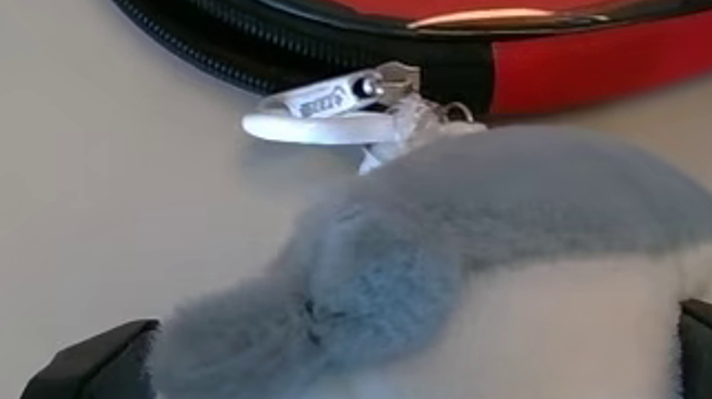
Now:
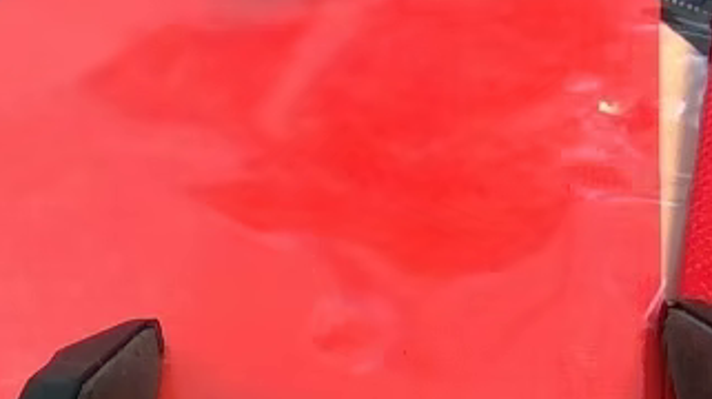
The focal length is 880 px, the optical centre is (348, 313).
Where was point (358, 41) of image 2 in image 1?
out of view
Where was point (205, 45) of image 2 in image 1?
out of view
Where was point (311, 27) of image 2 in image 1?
out of view
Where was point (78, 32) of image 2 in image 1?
out of view
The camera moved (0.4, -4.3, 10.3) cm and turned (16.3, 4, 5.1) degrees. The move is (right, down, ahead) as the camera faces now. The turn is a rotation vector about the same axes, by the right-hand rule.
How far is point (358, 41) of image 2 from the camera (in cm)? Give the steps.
Match in image 1: out of view, so can't triangulate
Depth by eye ≈ 16.7 cm
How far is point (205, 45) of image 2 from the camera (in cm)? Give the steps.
Match in image 1: out of view, so can't triangulate
Depth by eye ≈ 16.8 cm
